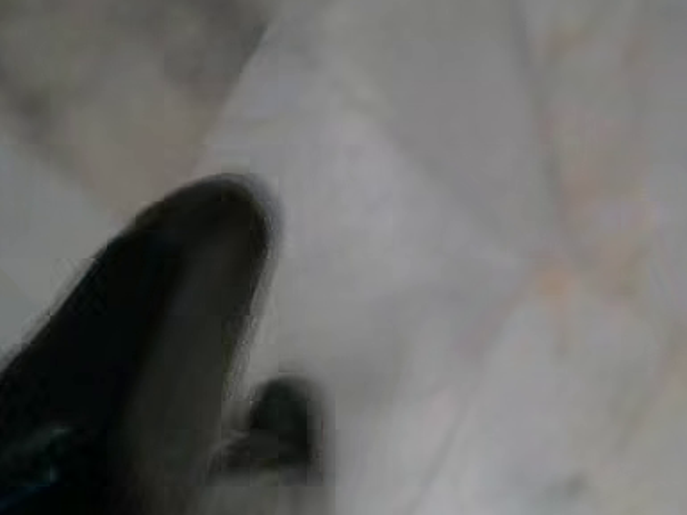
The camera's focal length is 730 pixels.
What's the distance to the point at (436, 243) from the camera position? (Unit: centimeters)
65.8
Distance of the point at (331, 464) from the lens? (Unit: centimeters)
65.9
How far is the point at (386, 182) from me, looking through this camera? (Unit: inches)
26.1
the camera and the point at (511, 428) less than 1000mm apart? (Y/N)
Y.
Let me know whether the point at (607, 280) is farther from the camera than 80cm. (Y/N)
N.
